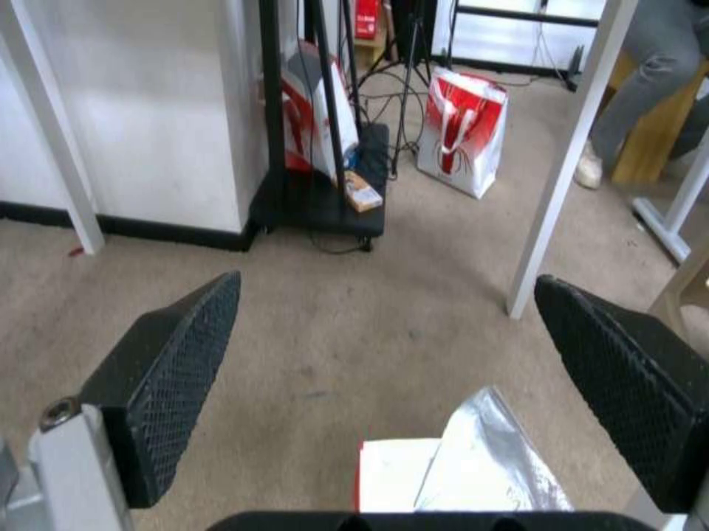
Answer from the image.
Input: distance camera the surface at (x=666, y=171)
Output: roughly 177.3 cm
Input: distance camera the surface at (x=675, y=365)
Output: roughly 7.7 cm
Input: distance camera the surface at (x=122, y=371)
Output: roughly 7.2 cm
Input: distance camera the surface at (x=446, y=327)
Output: roughly 97.6 cm
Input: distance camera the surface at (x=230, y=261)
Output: roughly 107.9 cm
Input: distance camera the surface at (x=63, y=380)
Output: roughly 78.0 cm
